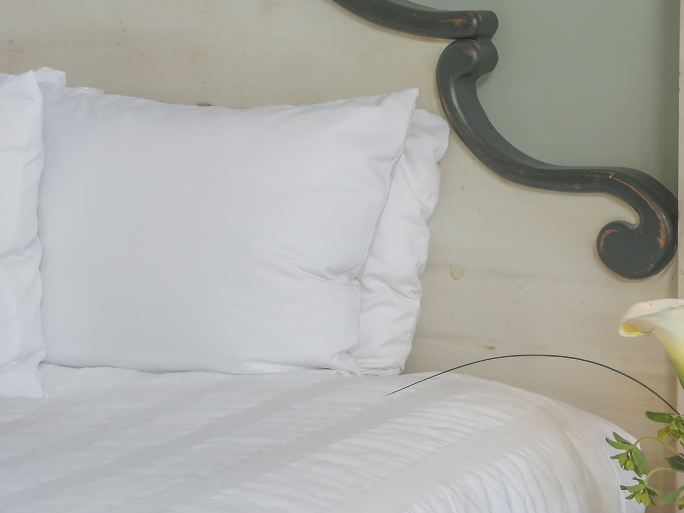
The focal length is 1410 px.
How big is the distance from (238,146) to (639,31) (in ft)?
1.75

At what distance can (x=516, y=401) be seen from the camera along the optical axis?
5.57 feet

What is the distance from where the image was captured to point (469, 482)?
1468 millimetres

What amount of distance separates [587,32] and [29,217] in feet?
2.51

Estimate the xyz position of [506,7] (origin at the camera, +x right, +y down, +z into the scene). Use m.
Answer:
(0.22, -0.34, 1.92)

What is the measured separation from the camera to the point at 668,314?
1.34m

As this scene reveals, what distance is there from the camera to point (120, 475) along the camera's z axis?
1386 mm

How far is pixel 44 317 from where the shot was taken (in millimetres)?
1848

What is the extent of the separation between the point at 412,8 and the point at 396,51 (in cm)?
7

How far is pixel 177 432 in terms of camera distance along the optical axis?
1.55 m

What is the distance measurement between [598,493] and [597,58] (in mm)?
575

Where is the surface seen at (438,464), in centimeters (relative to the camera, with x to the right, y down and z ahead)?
(10, 22, 148)

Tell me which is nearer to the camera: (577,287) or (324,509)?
(324,509)

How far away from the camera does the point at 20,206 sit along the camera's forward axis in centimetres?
180

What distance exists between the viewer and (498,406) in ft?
5.44

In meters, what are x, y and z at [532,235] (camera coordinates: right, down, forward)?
(0.25, -0.03, 1.86)

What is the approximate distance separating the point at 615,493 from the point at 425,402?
252 millimetres

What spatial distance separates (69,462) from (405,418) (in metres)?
0.38

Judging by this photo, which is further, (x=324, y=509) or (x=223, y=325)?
(x=223, y=325)

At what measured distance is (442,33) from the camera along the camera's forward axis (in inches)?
74.1
